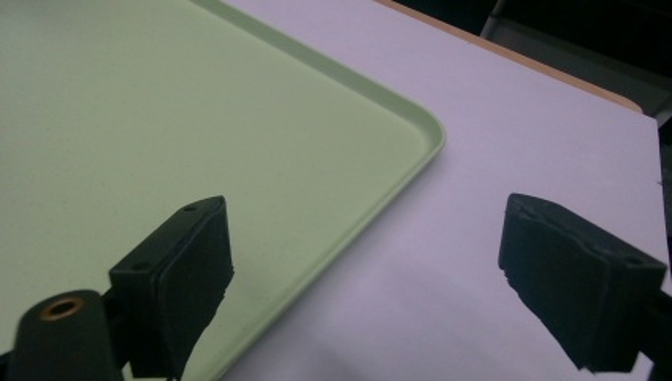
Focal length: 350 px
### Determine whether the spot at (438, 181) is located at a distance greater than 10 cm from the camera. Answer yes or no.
yes

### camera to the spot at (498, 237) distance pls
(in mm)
approximately 190 mm

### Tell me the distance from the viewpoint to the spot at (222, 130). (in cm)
approximately 20.8 cm

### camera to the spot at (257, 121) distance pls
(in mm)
approximately 220 mm

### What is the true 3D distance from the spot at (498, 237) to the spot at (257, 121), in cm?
approximately 15.9 cm

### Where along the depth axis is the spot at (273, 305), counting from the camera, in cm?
approximately 13.8 cm

